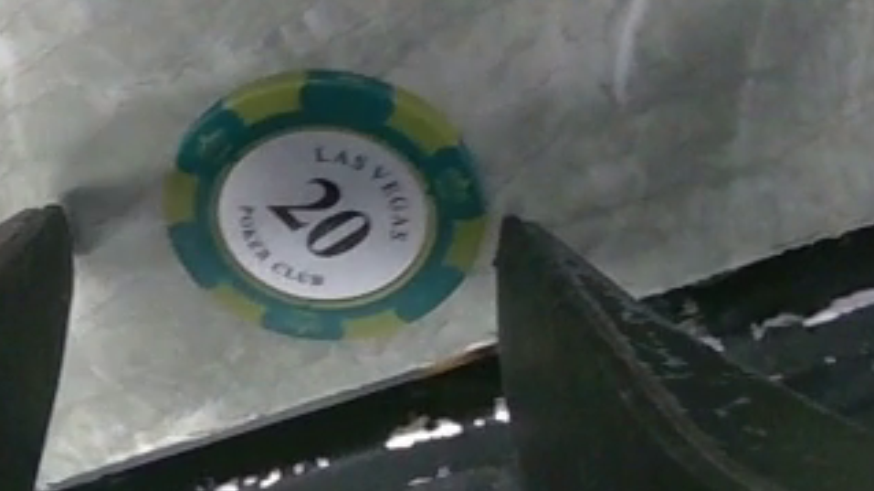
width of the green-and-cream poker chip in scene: 0.041 m
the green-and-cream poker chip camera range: 0.148 m
